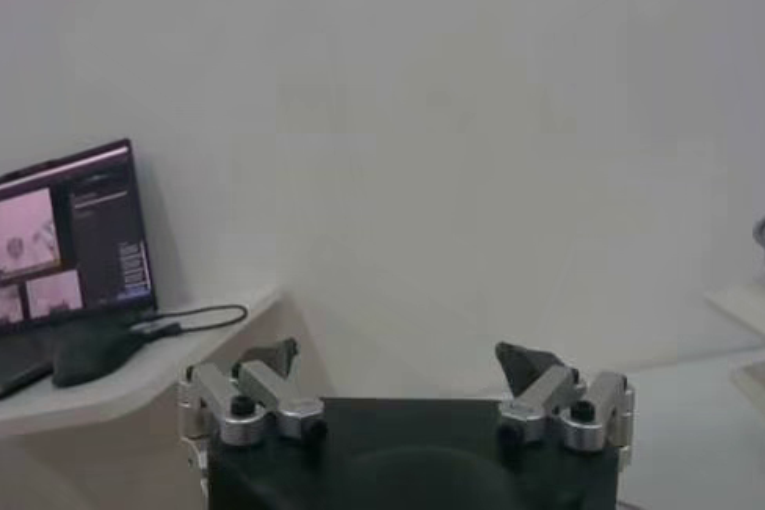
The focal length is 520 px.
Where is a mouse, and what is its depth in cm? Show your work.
Pixel: (91, 353)
Endpoints: (54, 366), (148, 335)
Size in pixels = √((148 − 54)² + (366 − 335)²) = 99 px
Real size ≈ 9.8 cm
Distance = focal length × real size ÷ size in pixels = 520 × 9.8 ÷ 99 = 51.5 cm
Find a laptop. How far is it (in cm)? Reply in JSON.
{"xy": [47, 234], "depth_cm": 77.0}
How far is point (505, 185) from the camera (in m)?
0.661
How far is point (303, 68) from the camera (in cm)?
69.6
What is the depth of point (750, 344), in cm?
62.0
